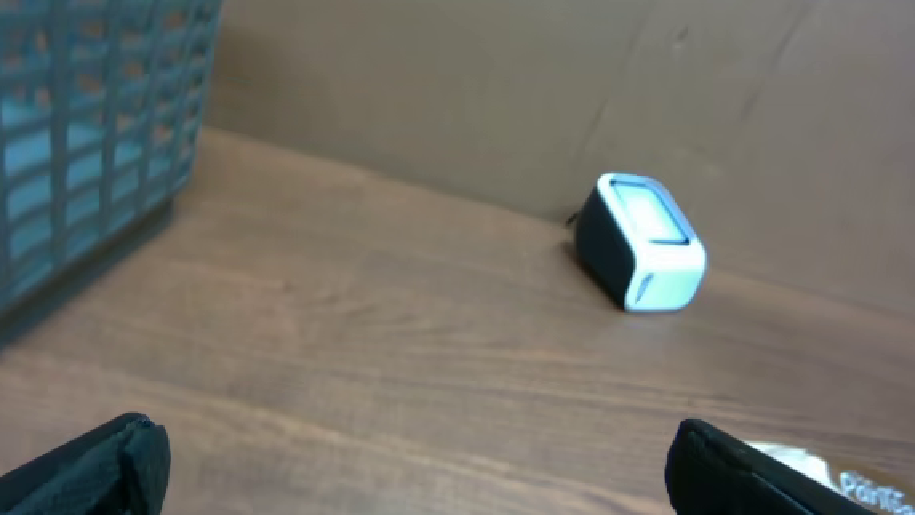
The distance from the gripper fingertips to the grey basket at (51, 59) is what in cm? 22.8 cm
